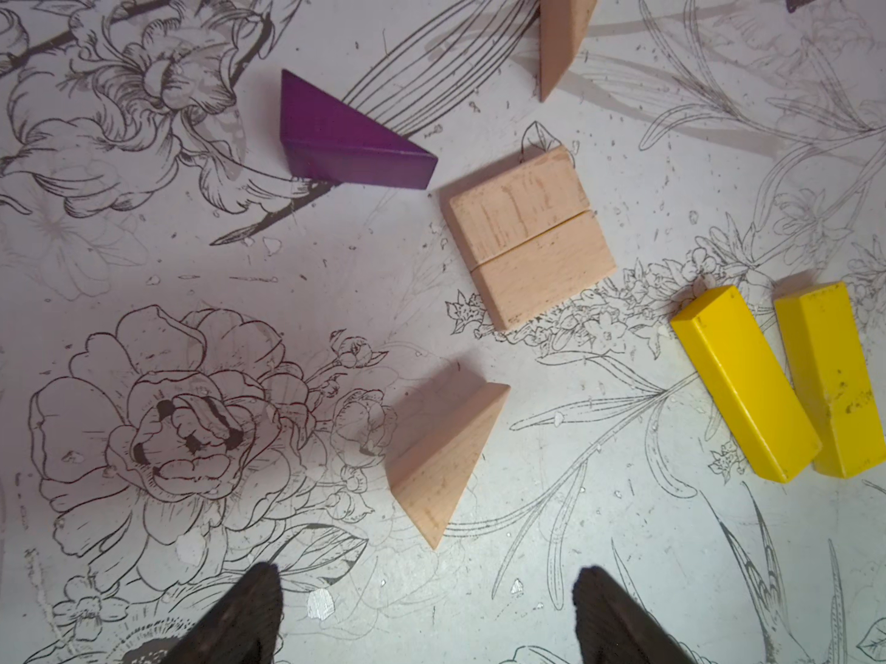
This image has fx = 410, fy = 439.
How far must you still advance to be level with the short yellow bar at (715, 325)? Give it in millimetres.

approximately 117 millimetres

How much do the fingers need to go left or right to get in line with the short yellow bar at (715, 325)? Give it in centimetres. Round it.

right 14 centimetres

